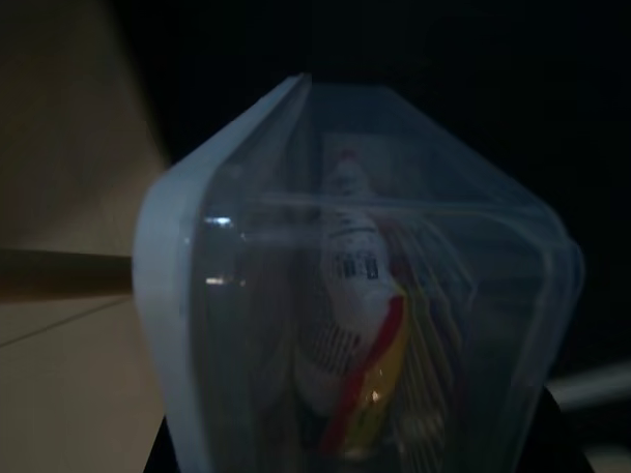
Input: How far is the spot at (188, 346) from where the picture was taken? Use a full sentence.
Output: The spot at (188, 346) has a depth from the camera of 0.092 metres.
Input: How far is the spot at (158, 309) from where the picture was taken? Use a full sentence.
Output: The spot at (158, 309) has a depth from the camera of 0.097 metres.
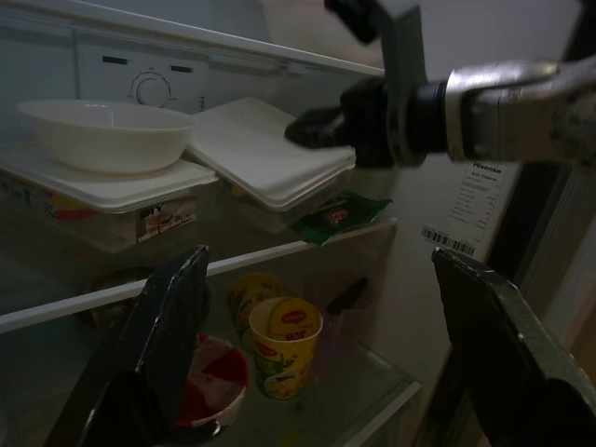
Input: How far is the spot at (545, 155) from where the picture was taken? Use a full sentence.
Output: The spot at (545, 155) has a depth from the camera of 0.211 metres.
Input: How far is the spot at (322, 58) from where the picture was taken? Use a full sentence.
Output: The spot at (322, 58) has a depth from the camera of 0.345 metres.
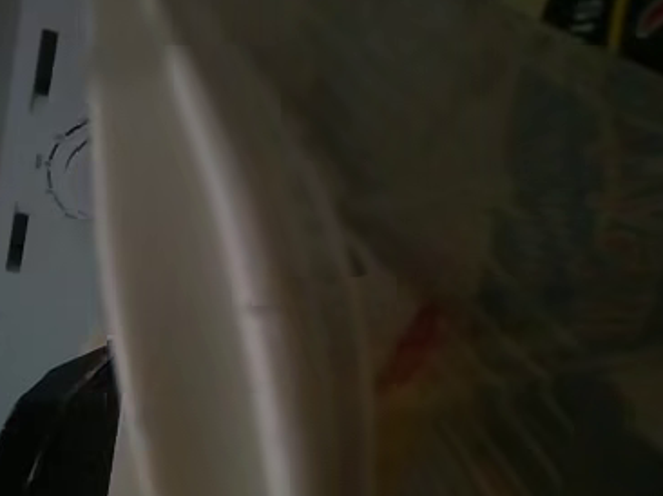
Input: How far is the spot at (22, 438) from where the picture was taken? Use a full sentence.
Output: The spot at (22, 438) has a depth from the camera of 0.075 metres.
Input: How far is the spot at (66, 451) from where the picture was taken? Use a full sentence.
Output: The spot at (66, 451) has a depth from the camera of 0.077 metres.
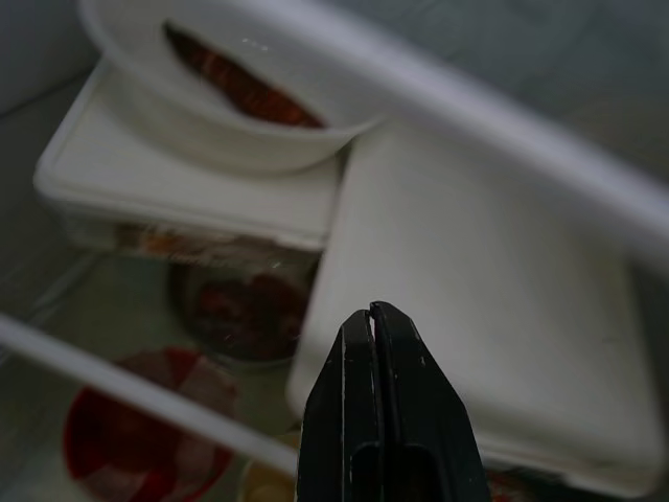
Input: How far is the spot at (101, 203) from where the picture was taken? Use a full sentence.
Output: The spot at (101, 203) has a depth from the camera of 0.187 metres.
Input: How far is the spot at (206, 174) from where the picture was taken? Use a full sentence.
Output: The spot at (206, 174) has a depth from the camera of 0.216 metres.
